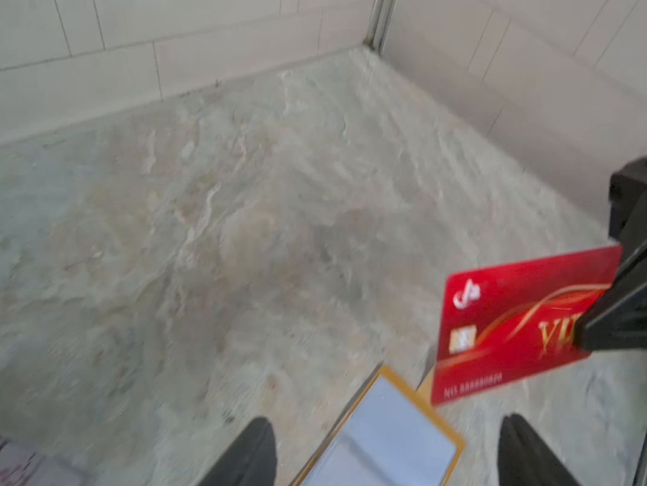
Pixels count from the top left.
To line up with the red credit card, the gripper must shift right.
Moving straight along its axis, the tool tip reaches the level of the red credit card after 0.062 metres.
